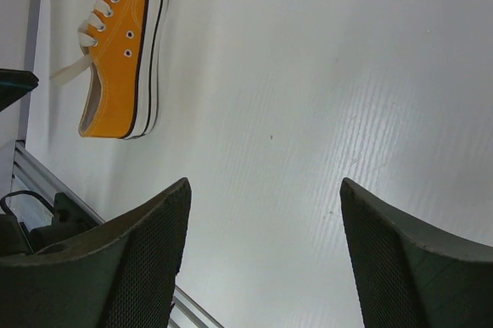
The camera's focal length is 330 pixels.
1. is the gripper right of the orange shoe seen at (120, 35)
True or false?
true
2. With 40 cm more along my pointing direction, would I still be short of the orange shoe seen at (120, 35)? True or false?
false
